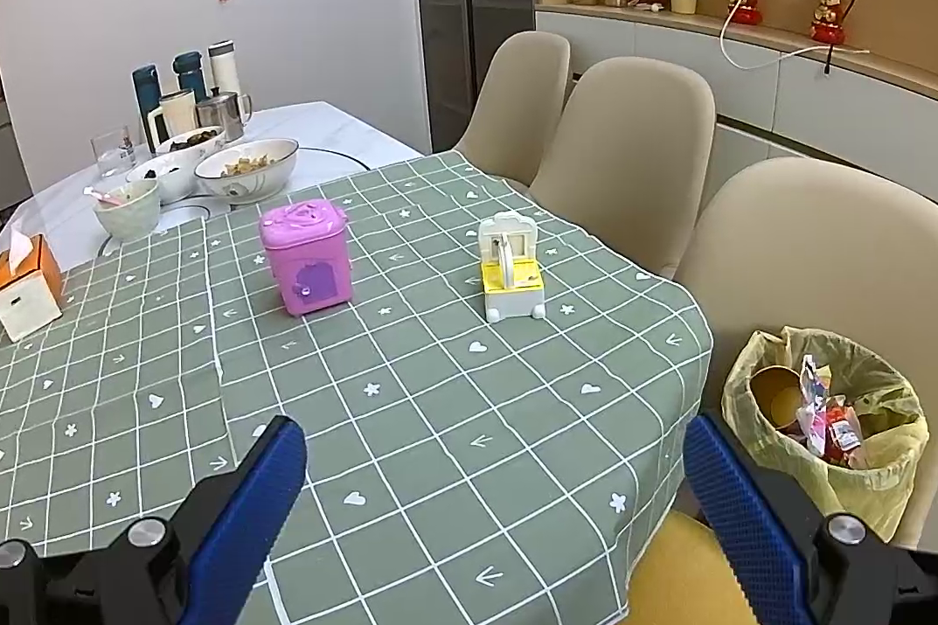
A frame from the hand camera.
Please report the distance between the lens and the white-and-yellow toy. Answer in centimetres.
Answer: 48.9 cm
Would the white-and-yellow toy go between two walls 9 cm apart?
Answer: yep
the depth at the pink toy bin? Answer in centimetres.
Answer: 46.7 cm
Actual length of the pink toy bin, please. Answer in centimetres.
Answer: 10.6 cm
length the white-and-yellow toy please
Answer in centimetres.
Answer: 9.8 cm
